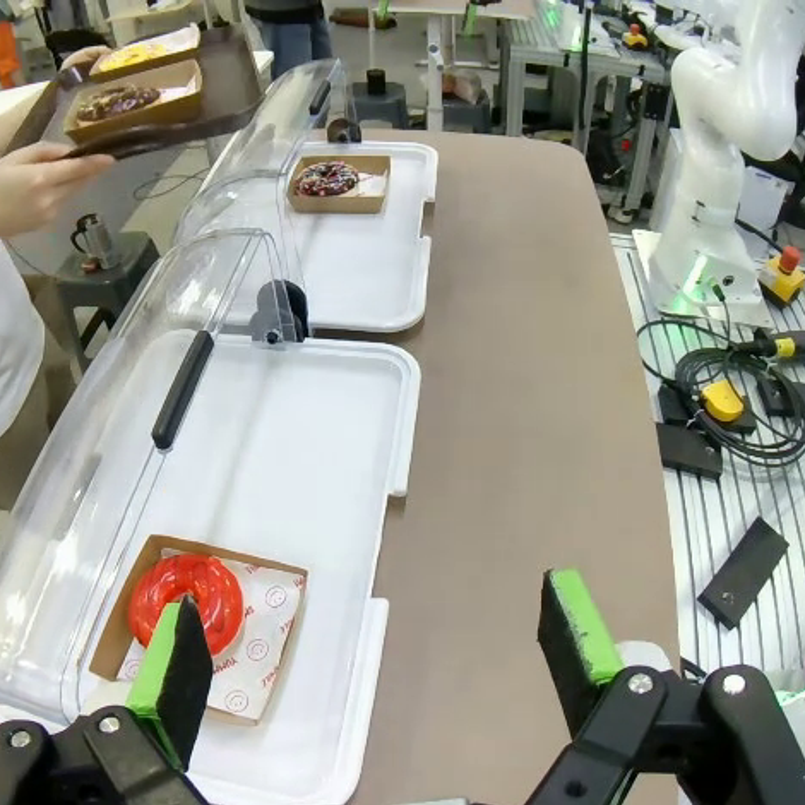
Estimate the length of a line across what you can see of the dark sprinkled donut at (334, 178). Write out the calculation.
Real size: about 8.6 cm
Opposite edges: (298, 178), (358, 178)
Size in pixels = 358 - 298 = 60 px
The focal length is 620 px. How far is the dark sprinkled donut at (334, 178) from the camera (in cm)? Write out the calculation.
Distance = focal length * real size / size in pixels = 620 * 8.6 / 60 = 88.9 cm
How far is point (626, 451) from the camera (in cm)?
55.9
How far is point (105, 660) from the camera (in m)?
0.443
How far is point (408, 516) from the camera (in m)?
0.537
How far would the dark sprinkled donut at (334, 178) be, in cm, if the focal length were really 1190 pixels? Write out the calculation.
Distance = focal length * real size / size in pixels = 1190 * 8.6 / 60 = 170.6 cm
